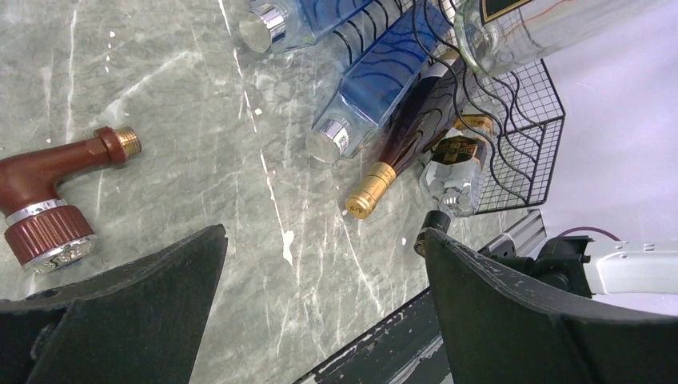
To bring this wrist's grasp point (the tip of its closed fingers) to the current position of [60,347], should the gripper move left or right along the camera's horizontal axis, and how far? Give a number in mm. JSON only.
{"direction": "left", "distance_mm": 44}

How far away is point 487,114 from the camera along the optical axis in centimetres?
49.6

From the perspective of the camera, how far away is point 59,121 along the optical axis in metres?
0.233

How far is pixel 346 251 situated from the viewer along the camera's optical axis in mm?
383

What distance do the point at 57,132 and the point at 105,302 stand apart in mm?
220

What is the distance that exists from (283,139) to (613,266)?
0.441 m

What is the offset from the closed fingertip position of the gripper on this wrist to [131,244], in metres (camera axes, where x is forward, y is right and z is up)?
(0.100, -0.145, -0.019)

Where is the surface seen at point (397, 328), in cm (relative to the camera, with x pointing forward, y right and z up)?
(41.8, 7.2, -16.3)

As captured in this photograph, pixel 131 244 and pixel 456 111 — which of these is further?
pixel 456 111

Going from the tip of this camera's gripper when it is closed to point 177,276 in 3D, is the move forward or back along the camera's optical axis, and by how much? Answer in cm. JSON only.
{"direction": "back", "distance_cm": 4.4}

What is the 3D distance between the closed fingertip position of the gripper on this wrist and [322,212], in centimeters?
22.1

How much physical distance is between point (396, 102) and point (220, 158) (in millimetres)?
177

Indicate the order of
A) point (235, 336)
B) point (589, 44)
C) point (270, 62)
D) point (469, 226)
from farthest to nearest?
point (589, 44) → point (469, 226) → point (270, 62) → point (235, 336)

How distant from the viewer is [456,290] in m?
0.109

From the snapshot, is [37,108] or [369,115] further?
[369,115]

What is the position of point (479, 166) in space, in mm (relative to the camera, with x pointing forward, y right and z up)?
(433, 178, 35)

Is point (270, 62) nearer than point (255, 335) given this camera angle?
No

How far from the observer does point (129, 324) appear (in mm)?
82

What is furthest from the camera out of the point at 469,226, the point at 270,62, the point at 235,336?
the point at 469,226

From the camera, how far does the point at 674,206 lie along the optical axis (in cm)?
61.3

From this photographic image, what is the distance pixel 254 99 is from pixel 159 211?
0.456ft

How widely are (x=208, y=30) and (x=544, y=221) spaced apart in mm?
777

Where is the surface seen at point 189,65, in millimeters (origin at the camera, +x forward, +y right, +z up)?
(298, -129, 112)

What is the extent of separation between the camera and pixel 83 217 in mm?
217

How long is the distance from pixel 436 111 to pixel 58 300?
42.4cm

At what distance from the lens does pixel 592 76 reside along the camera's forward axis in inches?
25.70

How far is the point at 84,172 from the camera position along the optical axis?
237mm
